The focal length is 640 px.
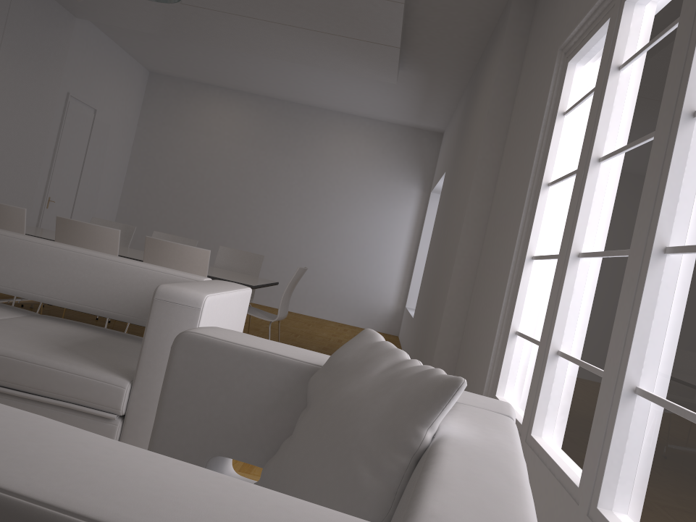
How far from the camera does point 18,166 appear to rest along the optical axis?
7622 mm

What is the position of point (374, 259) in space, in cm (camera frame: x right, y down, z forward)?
(45, -3, 1084)

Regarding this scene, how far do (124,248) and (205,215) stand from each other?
5.14 m

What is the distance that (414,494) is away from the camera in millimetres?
732

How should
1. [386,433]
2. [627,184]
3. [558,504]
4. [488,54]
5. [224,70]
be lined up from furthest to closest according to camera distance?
[224,70] → [488,54] → [627,184] → [558,504] → [386,433]

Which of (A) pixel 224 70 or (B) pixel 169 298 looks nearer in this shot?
(B) pixel 169 298

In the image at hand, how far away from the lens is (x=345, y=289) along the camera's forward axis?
1086 cm

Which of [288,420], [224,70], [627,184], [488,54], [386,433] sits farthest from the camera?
[224,70]

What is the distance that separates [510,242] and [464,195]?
155 centimetres

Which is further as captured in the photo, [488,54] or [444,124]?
[444,124]

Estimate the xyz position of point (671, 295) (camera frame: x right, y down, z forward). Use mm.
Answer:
(891, 96, 1776)

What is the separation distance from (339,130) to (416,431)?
10.2m

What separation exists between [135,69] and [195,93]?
3.43 feet

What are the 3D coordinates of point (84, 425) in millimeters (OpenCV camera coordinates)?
(-886, 552, 2170)

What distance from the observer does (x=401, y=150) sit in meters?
10.8

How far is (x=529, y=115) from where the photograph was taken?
4221 millimetres

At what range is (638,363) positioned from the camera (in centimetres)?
186

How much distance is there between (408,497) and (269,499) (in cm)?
21

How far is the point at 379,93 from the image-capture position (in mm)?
9139

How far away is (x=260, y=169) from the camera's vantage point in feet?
35.9

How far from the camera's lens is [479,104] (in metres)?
5.86

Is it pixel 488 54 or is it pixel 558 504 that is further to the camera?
pixel 488 54

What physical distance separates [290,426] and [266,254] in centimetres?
962
